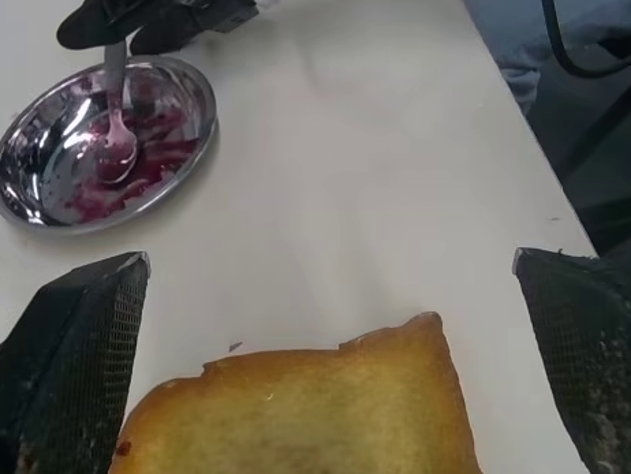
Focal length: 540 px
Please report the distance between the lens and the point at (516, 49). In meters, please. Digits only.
0.776
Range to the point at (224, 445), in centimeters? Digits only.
20.6
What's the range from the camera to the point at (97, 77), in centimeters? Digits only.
33.5
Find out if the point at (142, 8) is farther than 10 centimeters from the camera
Yes.
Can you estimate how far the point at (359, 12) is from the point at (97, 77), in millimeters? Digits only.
178
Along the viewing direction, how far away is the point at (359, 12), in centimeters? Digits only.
36.4
